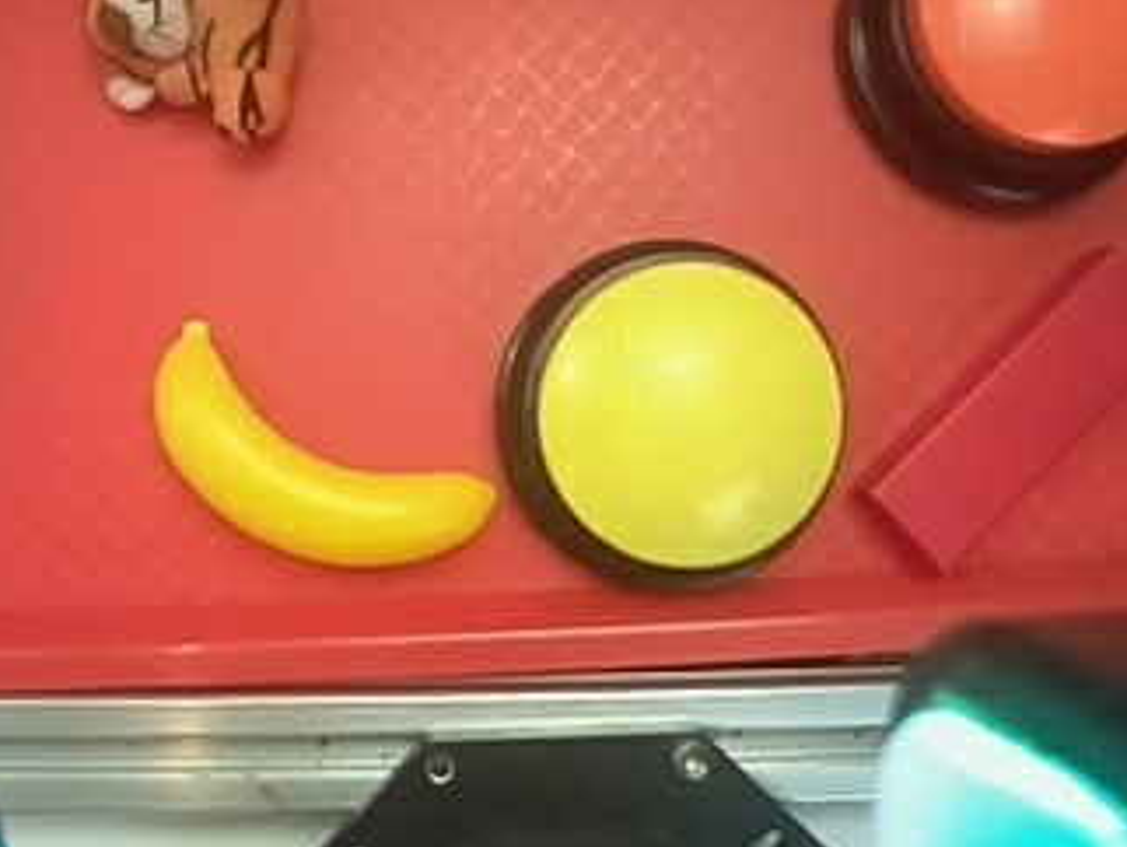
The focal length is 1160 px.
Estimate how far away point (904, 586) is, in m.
0.283
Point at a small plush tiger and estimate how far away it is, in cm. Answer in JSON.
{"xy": [204, 19], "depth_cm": 26.9}
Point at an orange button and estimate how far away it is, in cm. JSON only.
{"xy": [1037, 29], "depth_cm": 26.3}
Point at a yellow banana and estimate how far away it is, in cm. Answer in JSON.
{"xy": [302, 474], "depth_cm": 27.8}
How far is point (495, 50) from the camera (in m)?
0.294
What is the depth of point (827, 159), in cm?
29.2
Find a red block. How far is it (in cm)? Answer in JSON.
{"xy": [1023, 407], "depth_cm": 28.2}
